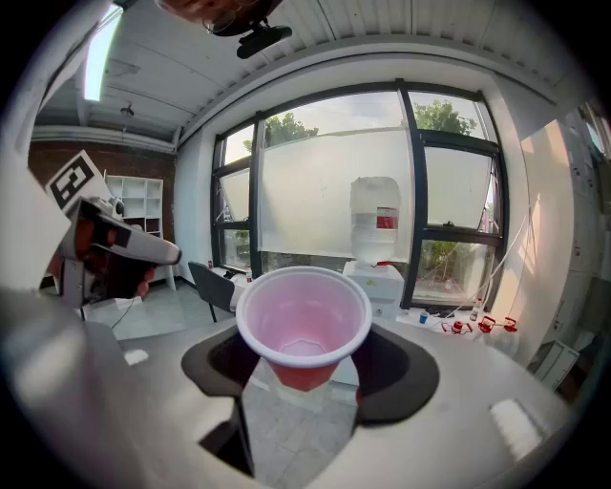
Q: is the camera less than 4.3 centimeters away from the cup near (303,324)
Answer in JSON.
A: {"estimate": false}
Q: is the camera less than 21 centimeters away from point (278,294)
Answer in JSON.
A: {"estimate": true}
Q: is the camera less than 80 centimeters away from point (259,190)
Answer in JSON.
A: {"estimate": false}
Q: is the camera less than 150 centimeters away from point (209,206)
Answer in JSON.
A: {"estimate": false}
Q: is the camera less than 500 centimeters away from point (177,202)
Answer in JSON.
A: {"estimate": true}
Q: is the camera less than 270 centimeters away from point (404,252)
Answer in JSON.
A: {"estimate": true}
